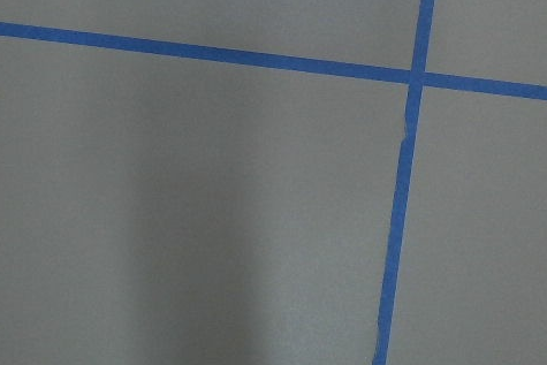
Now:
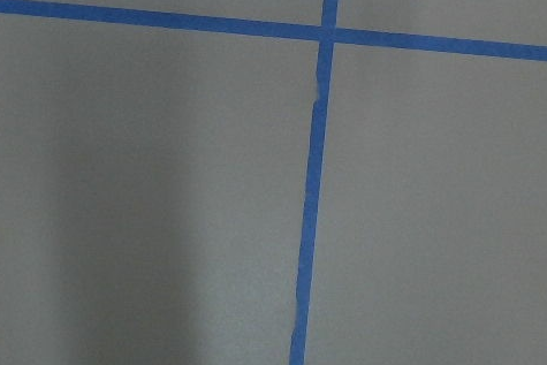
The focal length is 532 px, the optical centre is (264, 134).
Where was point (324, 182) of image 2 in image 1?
[407, 216]
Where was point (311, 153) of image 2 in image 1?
[396, 188]
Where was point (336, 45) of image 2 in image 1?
[426, 88]
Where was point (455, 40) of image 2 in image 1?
[539, 88]
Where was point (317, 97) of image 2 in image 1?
[404, 136]
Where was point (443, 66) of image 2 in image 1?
[527, 111]
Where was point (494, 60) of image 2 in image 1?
out of view
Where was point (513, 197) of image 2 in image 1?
out of view
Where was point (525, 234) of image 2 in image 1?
out of view
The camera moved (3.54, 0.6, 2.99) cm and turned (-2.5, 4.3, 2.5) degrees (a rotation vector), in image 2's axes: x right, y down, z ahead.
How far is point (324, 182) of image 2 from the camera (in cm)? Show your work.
Same point in image 1: (407, 216)
Lens distortion: small
Corrected for the turn = (407, 216) rotated by (2.5, -4.3, -2.5) degrees = (367, 186)
Parallax in x = 367 − 324 = 43 px
Pixels from centre = 367 − 264 = 103 px
Depth = (focal length × move right − pixels from centre × move ahead) ÷ parallax = (532 × 3.54 − 103 × 2.99) ÷ 43 = (1883.28 − 307.97) ÷ 43 = 1575.31 ÷ 43 = 36.6 cm
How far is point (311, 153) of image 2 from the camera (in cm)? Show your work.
Same point in image 1: (396, 188)
Lens distortion: small
Corrected for the turn = (396, 188) rotated by (2.5, -4.3, -2.5) degrees = (356, 159)
Parallax in x = 356 − 311 = 45 px
Pixels from centre = 356 − 264 = 92 px
Depth = (focal length × move right − pixels from centre × move ahead) ÷ parallax = (532 × 3.54 − 92 × 2.99) ÷ 45 = (1883.28 − 275.08) ÷ 45 = 1608.2 ÷ 45 = 35.7 cm
